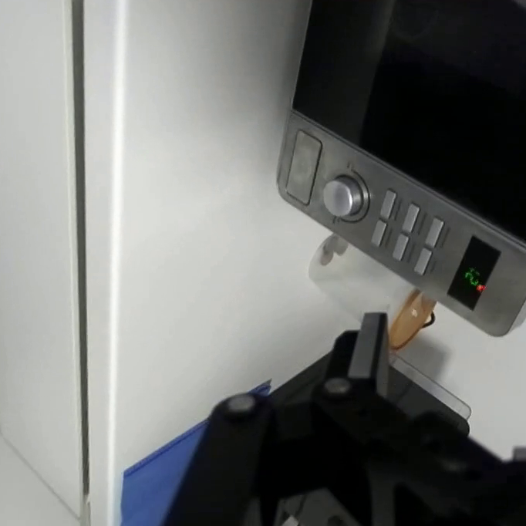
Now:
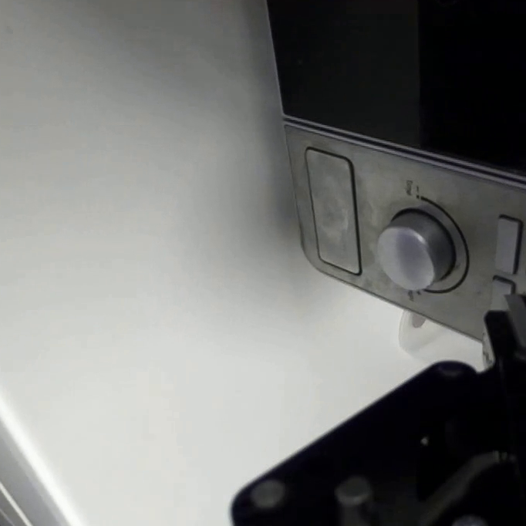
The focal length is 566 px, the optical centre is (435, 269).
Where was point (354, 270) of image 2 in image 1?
[305, 201]
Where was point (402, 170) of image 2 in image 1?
[347, 154]
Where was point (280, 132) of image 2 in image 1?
[284, 115]
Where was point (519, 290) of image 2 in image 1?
[389, 227]
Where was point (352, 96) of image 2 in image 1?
[332, 111]
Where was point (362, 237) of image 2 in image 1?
[316, 184]
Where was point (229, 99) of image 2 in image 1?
[266, 92]
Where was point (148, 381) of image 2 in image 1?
[177, 227]
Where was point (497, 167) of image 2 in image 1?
[392, 165]
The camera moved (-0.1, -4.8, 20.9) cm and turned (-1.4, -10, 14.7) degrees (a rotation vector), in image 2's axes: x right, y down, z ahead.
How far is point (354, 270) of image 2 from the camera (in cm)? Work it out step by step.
Same point in image 1: (305, 201)
Lens distortion: small
Corrected for the turn = (305, 201) rotated by (1.4, 10, -14.7) degrees = (390, 211)
Disparity in y = 211 − 270 = -59 px
Pixels from centre = 211 − 269 = -58 px
Depth = (focal length × move down − pixels from centre × move ahead) ÷ disparity = (566 × (-4.8) − (-58) × 20.9) ÷ (-59) = (-2716.8 − (-1212.2)) ÷ (-59) = -1504.6 ÷ (-59) = 25.5 cm
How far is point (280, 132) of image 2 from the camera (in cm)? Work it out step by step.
Same point in image 1: (284, 115)
Lens distortion: small
Corrected for the turn = (284, 115) rotated by (1.4, 10, -14.7) degrees = (350, 136)
Disparity in x = 350 − 280 = 70 px
Pixels from centre = 350 − 435 = -85 px
Depth = (focal length × move right − pixels from centre × move ahead) ÷ disparity = (566 × (-0.1) − (-85) × 20.9) ÷ 70 = (-56.6 − (-1776.5)) ÷ 70 = 1719.9 ÷ 70 = 24.6 cm
